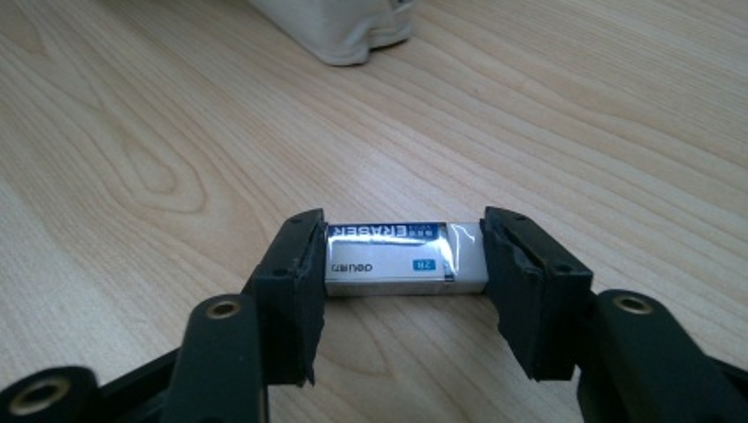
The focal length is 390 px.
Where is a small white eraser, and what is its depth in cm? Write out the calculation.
Position in the image: (397, 259)
Opposite edges: (405, 224), (407, 293)
Size in the image = sqrt((407 - 405)^2 + (293 - 224)^2) = 69 px
Physical size: about 1.6 cm
Depth = focal length * physical size / size in the image = 390 * 1.6 / 69 = 9.0 cm
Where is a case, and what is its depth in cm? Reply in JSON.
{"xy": [344, 30], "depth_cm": 15.2}
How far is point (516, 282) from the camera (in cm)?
7.4
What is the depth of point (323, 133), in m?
0.14
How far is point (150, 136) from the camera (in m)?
0.14
